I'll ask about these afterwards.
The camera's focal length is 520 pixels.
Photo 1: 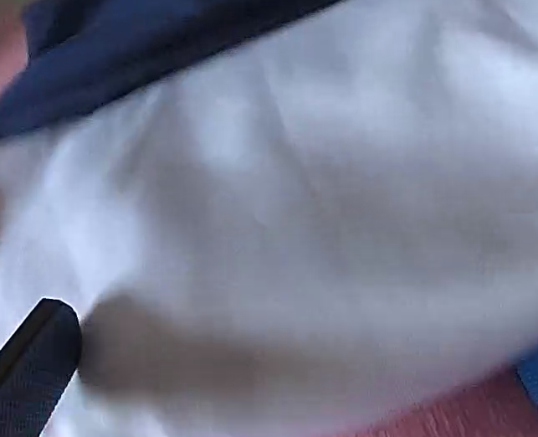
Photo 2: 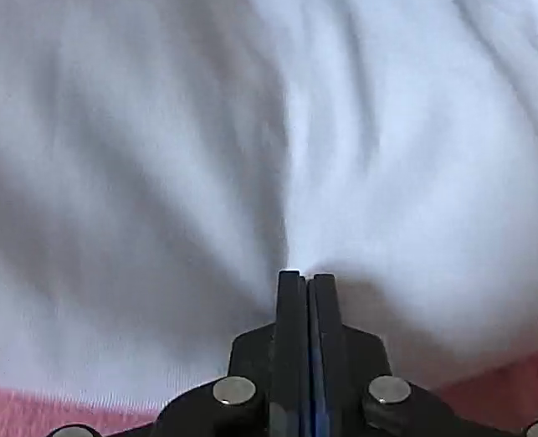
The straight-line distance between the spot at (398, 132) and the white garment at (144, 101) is 8.3 cm.
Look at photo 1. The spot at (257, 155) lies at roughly 14.4 cm from the camera.
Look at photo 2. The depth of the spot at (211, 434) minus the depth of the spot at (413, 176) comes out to -8.2 cm.
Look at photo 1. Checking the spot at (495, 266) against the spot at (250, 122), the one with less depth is the spot at (495, 266).
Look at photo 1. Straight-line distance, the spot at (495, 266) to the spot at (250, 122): 8.6 cm.
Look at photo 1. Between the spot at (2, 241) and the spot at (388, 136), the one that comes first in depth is the spot at (388, 136).
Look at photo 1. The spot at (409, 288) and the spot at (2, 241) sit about 13.4 cm from each other.
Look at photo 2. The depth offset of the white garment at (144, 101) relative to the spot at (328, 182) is -2.4 cm.
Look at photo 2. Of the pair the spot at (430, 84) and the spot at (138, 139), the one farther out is the spot at (430, 84).
